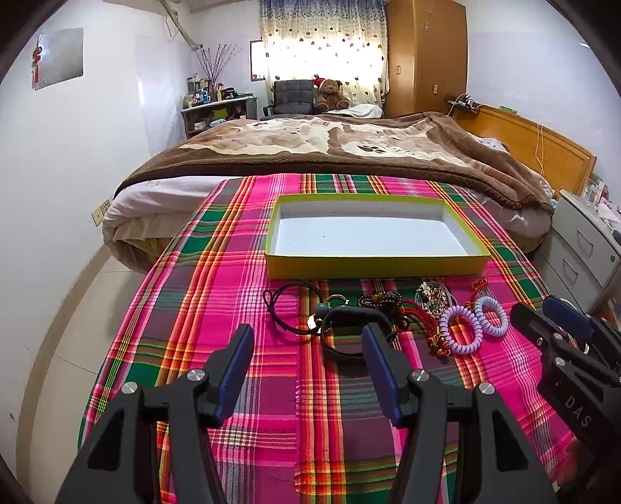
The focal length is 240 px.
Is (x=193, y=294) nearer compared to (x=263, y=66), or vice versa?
(x=193, y=294)

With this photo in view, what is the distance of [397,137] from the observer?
1.17 metres

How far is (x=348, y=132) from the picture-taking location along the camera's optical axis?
1253mm

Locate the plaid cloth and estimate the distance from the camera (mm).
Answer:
(217,271), 270 mm

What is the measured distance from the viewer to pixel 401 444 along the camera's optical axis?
0.13m

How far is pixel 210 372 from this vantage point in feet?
0.25

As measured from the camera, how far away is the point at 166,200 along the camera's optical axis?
0.57 meters

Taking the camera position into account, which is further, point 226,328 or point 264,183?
point 264,183

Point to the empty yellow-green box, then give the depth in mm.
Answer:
(372, 267), 246 mm

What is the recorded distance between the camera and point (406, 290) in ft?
0.81

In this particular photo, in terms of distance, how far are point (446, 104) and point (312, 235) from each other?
2.19m

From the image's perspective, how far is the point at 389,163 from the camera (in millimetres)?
605

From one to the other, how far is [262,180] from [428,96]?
2.00m

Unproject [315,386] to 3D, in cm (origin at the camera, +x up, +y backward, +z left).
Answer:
(-9.4, -17.2, -0.7)

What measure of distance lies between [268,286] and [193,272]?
0.10 metres

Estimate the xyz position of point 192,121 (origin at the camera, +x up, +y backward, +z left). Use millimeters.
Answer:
(1558, -1985, 1220)

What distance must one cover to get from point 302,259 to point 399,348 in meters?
0.13

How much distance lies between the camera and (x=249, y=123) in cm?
153.0

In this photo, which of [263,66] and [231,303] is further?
[263,66]
